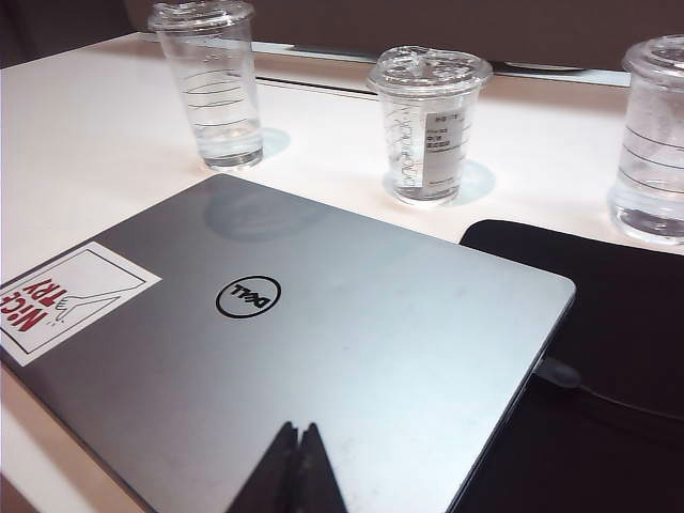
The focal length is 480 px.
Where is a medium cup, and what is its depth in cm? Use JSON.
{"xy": [429, 88], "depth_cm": 34.7}
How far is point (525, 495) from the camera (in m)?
0.204
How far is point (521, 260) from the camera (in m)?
0.335
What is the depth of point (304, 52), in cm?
86.0
